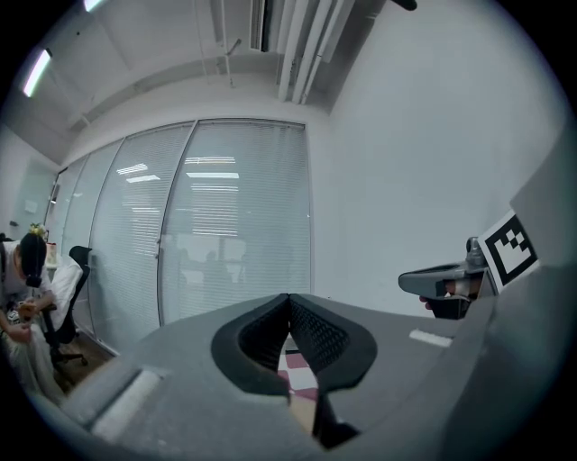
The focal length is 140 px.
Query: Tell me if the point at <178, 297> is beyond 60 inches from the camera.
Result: No
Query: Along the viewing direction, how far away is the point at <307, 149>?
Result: Roughly 42.1 inches.
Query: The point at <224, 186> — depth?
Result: I'd say 36.1 inches.
